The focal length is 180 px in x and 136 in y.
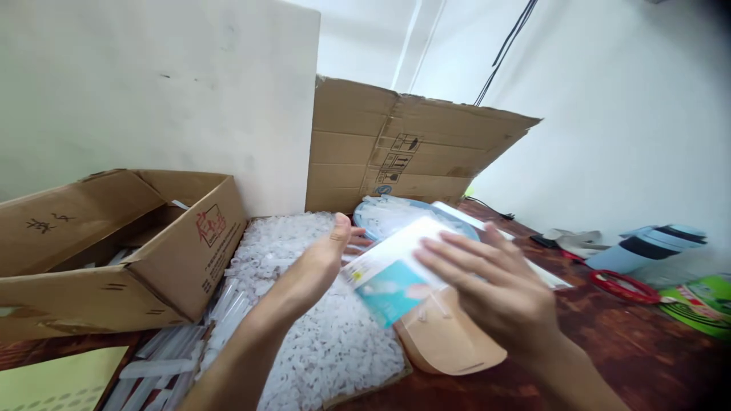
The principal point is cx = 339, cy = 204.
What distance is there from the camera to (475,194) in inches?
37.88

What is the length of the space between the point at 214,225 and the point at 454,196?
807 mm

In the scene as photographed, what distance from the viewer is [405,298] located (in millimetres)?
176

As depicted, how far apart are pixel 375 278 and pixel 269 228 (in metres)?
0.340

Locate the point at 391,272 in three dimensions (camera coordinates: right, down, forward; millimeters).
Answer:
(57, 99, 195)

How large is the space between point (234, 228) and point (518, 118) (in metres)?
0.827

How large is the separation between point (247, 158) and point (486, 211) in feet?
3.417

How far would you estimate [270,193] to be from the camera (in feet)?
1.652

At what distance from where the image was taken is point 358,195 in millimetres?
629

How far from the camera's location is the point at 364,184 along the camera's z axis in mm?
611

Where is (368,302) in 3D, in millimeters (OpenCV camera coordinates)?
(29, 132, 181)

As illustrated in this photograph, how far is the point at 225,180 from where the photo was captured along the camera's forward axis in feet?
1.251

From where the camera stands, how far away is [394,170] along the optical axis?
0.589 metres

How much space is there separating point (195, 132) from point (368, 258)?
0.460 meters

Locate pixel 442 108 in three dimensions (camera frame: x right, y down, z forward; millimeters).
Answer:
(255, -315, 439)

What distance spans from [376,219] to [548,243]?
713 millimetres

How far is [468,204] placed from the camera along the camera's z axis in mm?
912

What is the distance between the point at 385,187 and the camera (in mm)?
629
